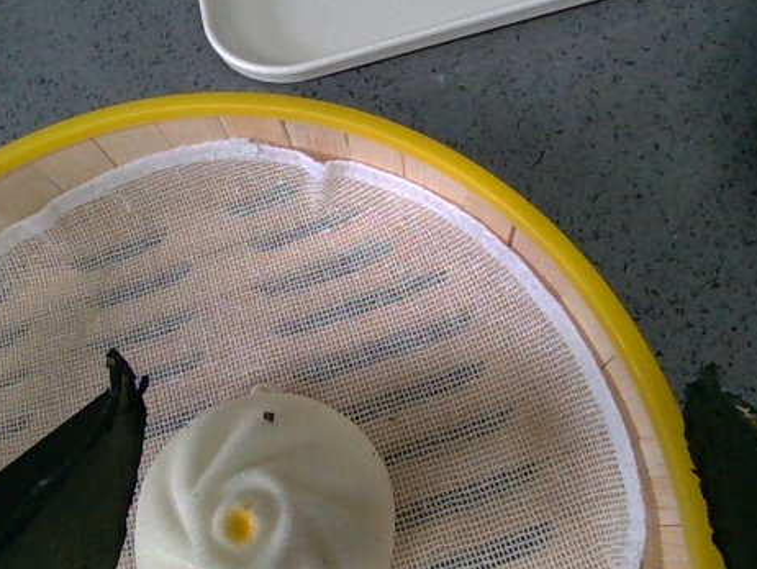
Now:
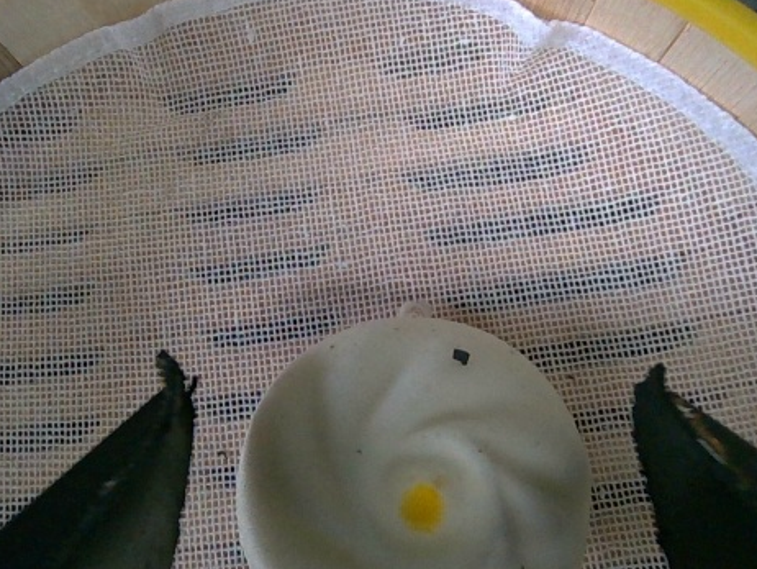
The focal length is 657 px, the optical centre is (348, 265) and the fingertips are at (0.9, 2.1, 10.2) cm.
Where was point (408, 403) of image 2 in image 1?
[230, 456]
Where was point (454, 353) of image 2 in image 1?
[264, 415]
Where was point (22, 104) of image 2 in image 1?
out of view
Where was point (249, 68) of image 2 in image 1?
[131, 229]
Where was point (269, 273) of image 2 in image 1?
[160, 380]
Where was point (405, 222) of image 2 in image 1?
[256, 323]
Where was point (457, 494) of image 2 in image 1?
[263, 512]
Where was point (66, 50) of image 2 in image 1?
out of view
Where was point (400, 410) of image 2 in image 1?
[224, 461]
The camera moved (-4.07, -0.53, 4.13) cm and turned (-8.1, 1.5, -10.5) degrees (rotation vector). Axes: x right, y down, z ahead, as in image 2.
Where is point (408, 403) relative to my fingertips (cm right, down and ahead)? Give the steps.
In image 1: (230, 456)
Lens distortion: small
Corrected for the turn = (230, 456) rotated by (8.1, -1.5, 10.5) degrees = (192, 334)
Shift in x = 192 - 408 = -216 px
Pixels from centre = 192 - 348 = -156 px
Depth = (focal length × move right - pixels from centre × move ahead) / shift = (657 × (-4.07) - (-156) × 4.13) / (-216) = (-2673.99 - (-644.28)) / (-216) = -2029.71 / (-216) = 9.4 cm
Right of the camera = (x - centre x) × depth / focal length = (408 - 348) × 9.4 / 657 = 0.9 cm
Down from the camera = (y - centre y) × depth / focal length = (403 - 265) × 9.4 / 657 = 2.0 cm
Offset = (right, down, depth) - fingertips = (0.9, 2.0, 9.4) - (0.9, 2.1, 10.2) = (0.0, -0.1, -0.8) cm
Would closing now pinch that exact spot? yes
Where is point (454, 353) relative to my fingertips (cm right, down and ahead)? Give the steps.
In image 1: (264, 415)
Lens distortion: small
Corrected for the turn = (264, 415) rotated by (8.1, -1.5, 10.5) degrees = (231, 302)
Shift in x = 231 - 454 = -223 px
Pixels from centre = 231 - 348 = -117 px
Depth = (focal length × move right - pixels from centre × move ahead) / shift = (657 × (-4.07) - (-117) × 4.13) / (-223) = (-2673.99 - (-483.21)) / (-223) = -2190.78 / (-223) = 9.8 cm
Right of the camera = (x - centre x) × depth / focal length = (454 - 348) × 9.8 / 657 = 1.6 cm
Down from the camera = (y - centre y) × depth / focal length = (353 - 265) × 9.8 / 657 = 1.3 cm
Offset = (right, down, depth) - fingertips = (1.6, 1.3, 9.8) - (0.9, 2.1, 10.2) = (0.7, -0.8, -0.4) cm
Would closing now pinch that exact spot? yes
